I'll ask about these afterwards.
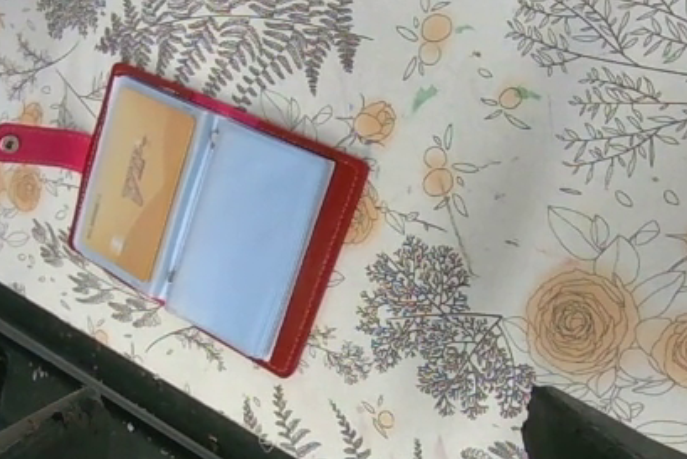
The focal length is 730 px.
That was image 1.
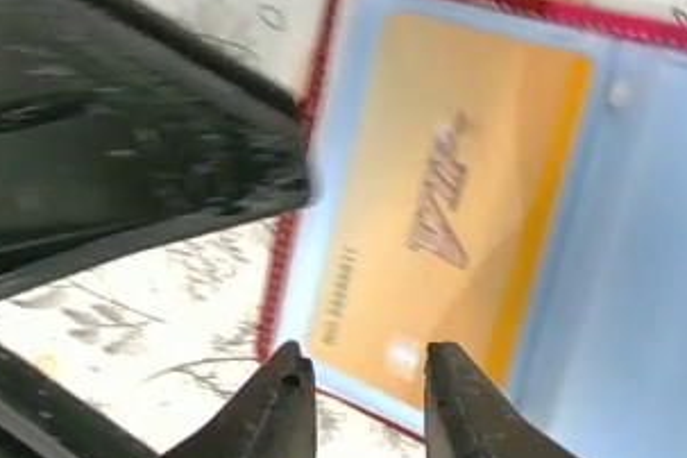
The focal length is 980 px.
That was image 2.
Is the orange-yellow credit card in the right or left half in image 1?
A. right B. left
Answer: B.
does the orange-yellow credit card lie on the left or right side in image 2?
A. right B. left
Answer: A.
